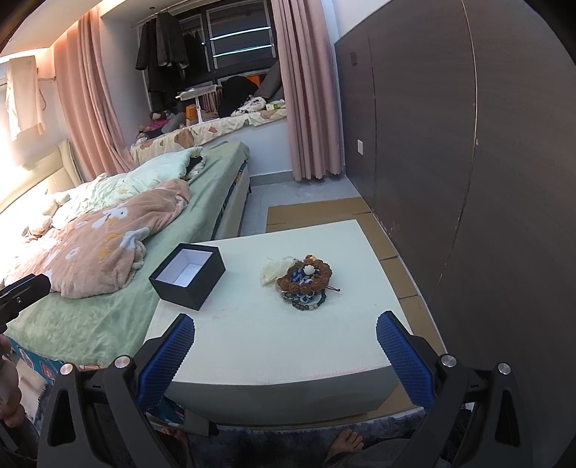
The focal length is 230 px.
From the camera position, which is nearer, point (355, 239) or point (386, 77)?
point (355, 239)

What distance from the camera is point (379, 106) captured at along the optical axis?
1013mm

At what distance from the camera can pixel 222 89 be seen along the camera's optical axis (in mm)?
1866

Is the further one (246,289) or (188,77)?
(188,77)

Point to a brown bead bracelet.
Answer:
(305, 275)

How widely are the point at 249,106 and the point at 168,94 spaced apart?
946 millimetres

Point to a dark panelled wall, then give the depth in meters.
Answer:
[472, 177], 0.480 meters

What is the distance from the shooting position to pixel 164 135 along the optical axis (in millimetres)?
1789

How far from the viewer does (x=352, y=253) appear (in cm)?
45.7

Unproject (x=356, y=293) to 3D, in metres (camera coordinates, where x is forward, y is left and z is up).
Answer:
(0.370, -0.117, -0.100)

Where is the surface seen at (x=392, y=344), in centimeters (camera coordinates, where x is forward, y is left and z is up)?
(8.9, -4.8, -4.9)

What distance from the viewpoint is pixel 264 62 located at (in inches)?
86.16

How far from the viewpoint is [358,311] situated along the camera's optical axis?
338mm

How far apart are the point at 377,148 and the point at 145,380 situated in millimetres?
1358

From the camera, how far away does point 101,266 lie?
43.7 centimetres

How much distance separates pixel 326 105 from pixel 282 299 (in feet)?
5.455

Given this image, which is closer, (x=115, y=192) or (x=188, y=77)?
(x=115, y=192)

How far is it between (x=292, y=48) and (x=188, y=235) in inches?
60.82

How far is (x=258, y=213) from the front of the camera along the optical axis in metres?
1.637
